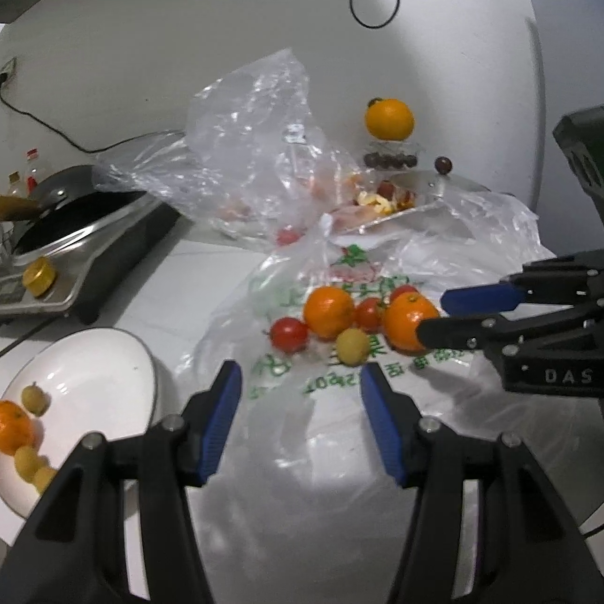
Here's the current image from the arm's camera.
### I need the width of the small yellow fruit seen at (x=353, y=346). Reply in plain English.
The physical width of the small yellow fruit seen at (x=353, y=346) comes out to 2.4 centimetres.

